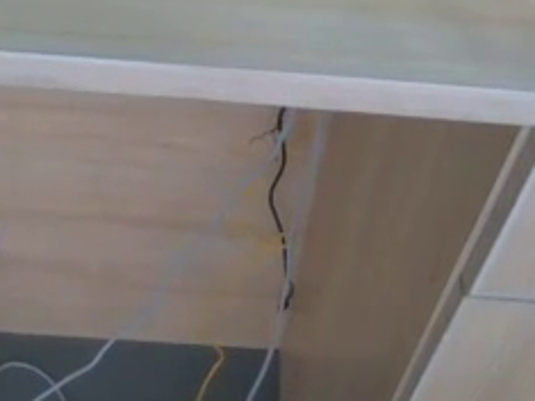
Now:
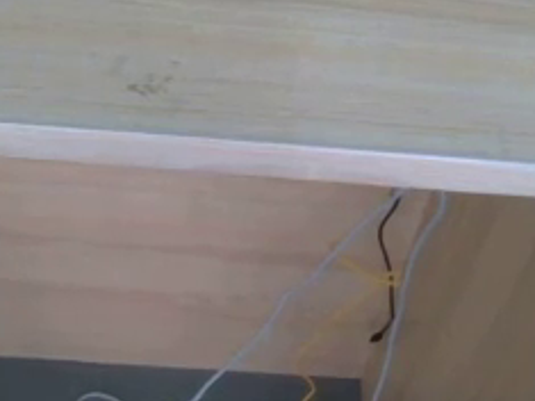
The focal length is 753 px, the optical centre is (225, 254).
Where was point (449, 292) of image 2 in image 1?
[325, 253]
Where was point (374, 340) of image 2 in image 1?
[284, 310]
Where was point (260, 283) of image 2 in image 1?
[164, 250]
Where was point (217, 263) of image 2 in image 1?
[119, 229]
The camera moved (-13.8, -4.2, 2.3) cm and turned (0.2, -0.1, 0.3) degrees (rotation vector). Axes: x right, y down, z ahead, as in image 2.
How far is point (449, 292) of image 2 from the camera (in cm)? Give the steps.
Same point in image 1: (325, 253)
Lens distortion: small
With the camera's turn undone = (325, 253) rotated by (-0.2, 0.1, -0.3) degrees = (326, 255)
Shift in x = 326 - 449 = -123 px
Pixels from centre = 326 - 225 = 101 px
Depth = (focal length * move right - pixels from centre * move ahead) / shift = (753 * (-13.8) - 101 * 2.3) / (-123) = (-10391.4 - 232.3) / (-123) = -10623.7 / (-123) = 86.4 cm
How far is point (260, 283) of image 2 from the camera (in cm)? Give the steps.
Same point in image 1: (164, 250)
Lens distortion: small
With the camera's turn undone = (164, 250) rotated by (-0.2, 0.1, -0.3) degrees = (165, 253)
Shift in x = 165 - 260 = -95 px
Pixels from centre = 165 - 225 = -60 px
Depth = (focal length * move right - pixels from centre * move ahead) / shift = (753 * (-13.8) - (-60) * 2.3) / (-95) = (-10391.4 - (-138)) / (-95) = -10253.4 / (-95) = 107.9 cm
